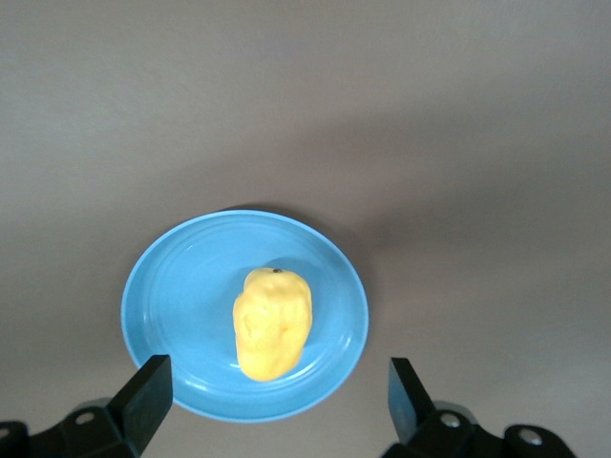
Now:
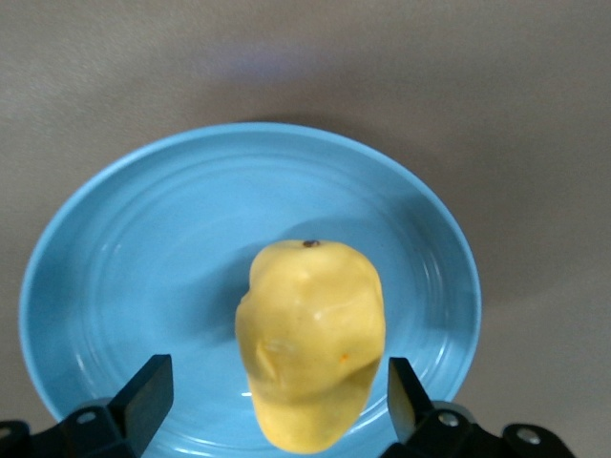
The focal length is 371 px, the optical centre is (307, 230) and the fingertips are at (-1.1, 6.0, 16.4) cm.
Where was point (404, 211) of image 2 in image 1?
[328, 259]
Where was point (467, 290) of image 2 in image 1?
[360, 307]
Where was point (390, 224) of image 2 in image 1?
[321, 265]
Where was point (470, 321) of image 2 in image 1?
[362, 323]
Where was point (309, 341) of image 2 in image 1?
[269, 319]
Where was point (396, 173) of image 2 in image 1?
[323, 241]
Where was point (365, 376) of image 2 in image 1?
[296, 342]
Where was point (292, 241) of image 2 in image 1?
[268, 268]
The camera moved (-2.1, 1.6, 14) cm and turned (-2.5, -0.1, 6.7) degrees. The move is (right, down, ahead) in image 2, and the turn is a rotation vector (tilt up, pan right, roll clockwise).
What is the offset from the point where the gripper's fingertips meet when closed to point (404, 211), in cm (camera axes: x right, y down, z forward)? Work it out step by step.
Same point in image 1: (328, 259)
Lens distortion: small
With the camera's turn undone = (328, 259) rotated by (2.5, 0.1, -6.7) degrees = (331, 240)
Parallax in x = 331 - 404 = -73 px
Pixels from centre = 331 - 307 = 24 px
Depth = (focal length * move right - pixels from centre * move ahead) / parallax = (371 * (-2.1) - 24 * 14) / (-73) = (-779.1 - 336) / (-73) = -1115.1 / (-73) = 15.3 cm
Right of the camera = (x - centre x) * depth / focal length = (404 - 307) * 15.3 / 371 = 4.0 cm
Down from the camera = (y - centre y) * depth / focal length = (211 - 230) * 15.3 / 371 = -0.8 cm
From the fingertips = (right, down, depth) - fingertips = (4.0, -0.8, 15.3) - (-1.1, 6.0, 16.4) = (5.1, -6.8, -1.1) cm
Between the fingers? no
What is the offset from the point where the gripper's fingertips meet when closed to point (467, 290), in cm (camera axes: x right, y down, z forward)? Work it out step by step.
Same point in image 1: (360, 307)
Lens distortion: small
With the camera's turn undone = (360, 307) rotated by (2.5, 0.1, -6.7) degrees = (368, 284)
Parallax in x = 368 - 467 = -99 px
Pixels from centre = 368 - 307 = 61 px
Depth = (focal length * move right - pixels from centre * move ahead) / parallax = (371 * (-2.1) - 61 * 14) / (-99) = (-779.1 - 854) / (-99) = -1633.1 / (-99) = 16.5 cm
Right of the camera = (x - centre x) * depth / focal length = (467 - 307) * 16.5 / 371 = 7.1 cm
Down from the camera = (y - centre y) * depth / focal length = (290 - 230) * 16.5 / 371 = 2.7 cm
From the fingertips = (right, down, depth) - fingertips = (7.1, 2.7, 16.5) - (-1.1, 6.0, 16.4) = (8.2, -3.3, 0.1) cm
Between the fingers? no
